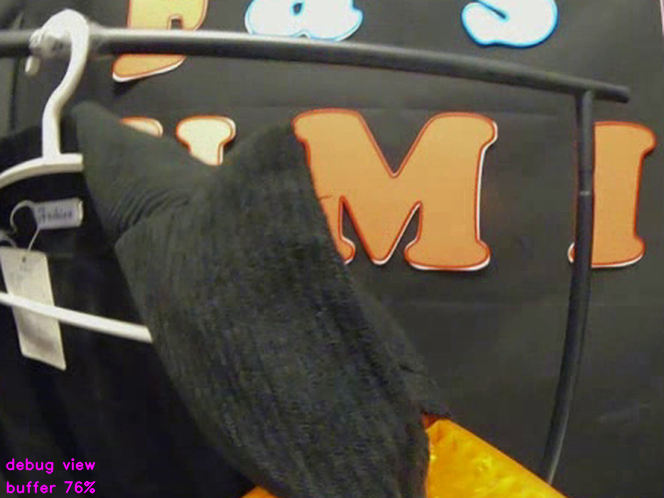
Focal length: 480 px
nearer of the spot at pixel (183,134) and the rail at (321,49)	The rail at (321,49).
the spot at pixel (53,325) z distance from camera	26.4 cm.
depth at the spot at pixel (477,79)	30.9 cm.
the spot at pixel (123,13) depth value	91.3 cm.
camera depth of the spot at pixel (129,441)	26.2 cm.
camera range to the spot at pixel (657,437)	83.3 cm.
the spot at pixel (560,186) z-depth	79.6 cm.
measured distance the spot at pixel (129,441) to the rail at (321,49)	31.5 cm.
